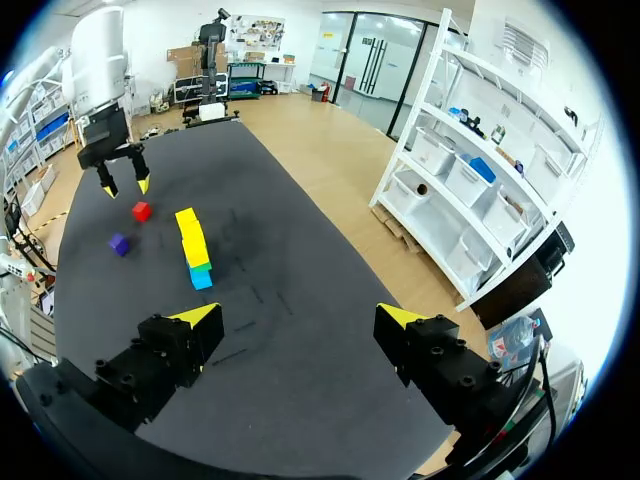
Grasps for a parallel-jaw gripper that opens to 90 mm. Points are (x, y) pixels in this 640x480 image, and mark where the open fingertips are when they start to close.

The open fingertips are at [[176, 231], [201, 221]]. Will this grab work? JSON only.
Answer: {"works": true}

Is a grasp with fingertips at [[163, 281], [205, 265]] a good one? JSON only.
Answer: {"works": false, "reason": "finger_hits_object"}

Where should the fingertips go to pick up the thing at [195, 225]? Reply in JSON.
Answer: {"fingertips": [[180, 248], [211, 239]]}

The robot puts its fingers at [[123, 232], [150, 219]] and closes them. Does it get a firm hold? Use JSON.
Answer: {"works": false, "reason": "slips"}

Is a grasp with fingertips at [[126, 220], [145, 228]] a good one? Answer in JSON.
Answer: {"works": false, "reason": "misses"}

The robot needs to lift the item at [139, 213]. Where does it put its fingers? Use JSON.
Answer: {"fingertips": [[130, 221], [156, 208]]}

